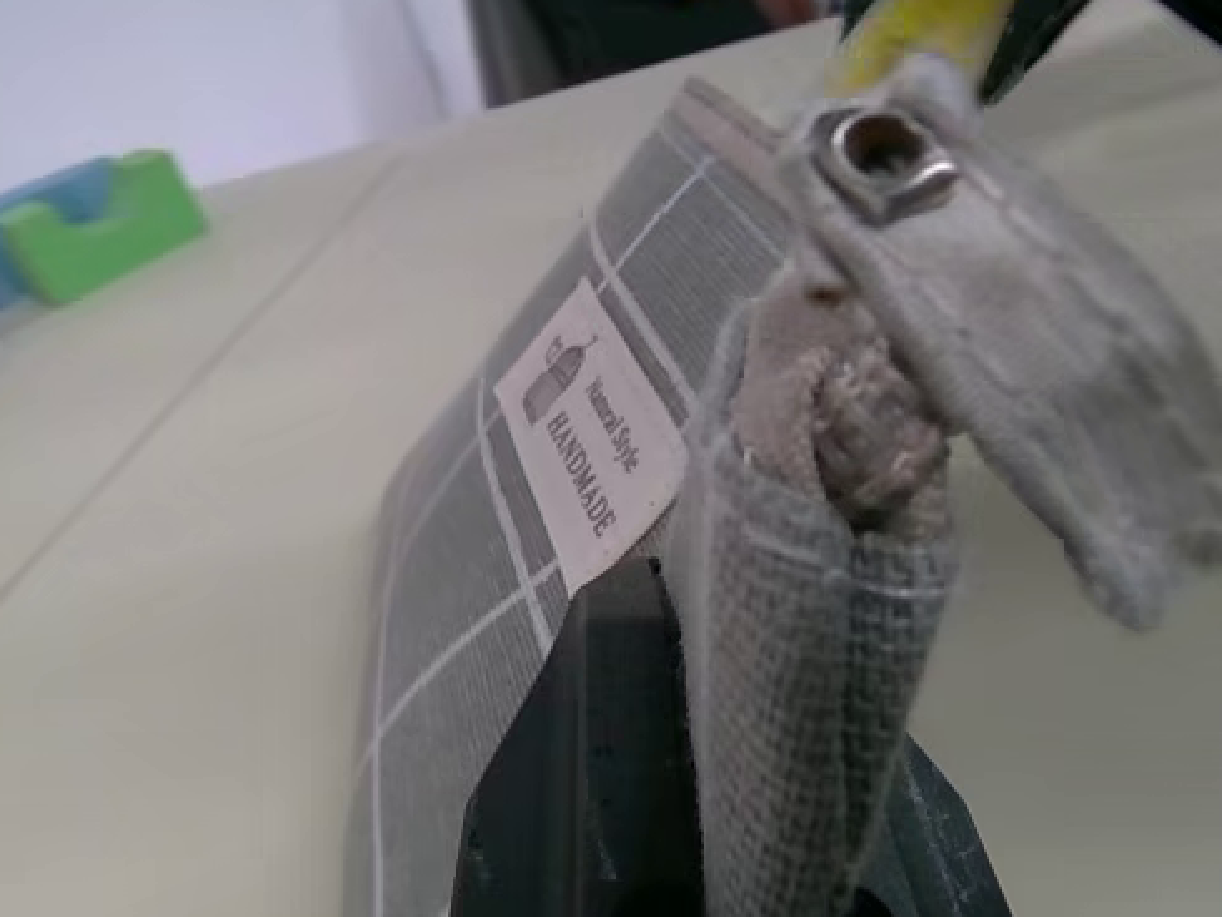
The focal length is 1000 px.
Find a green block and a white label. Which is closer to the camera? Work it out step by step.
Green block: pixel (63, 259), depth ≈ 57.7 cm
White label: pixel (597, 442), depth ≈ 14.5 cm
Comparison: 14.5 < 57.7
Answer: white label
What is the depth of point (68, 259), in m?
0.578
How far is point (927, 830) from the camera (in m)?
0.065
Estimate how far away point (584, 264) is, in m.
0.177
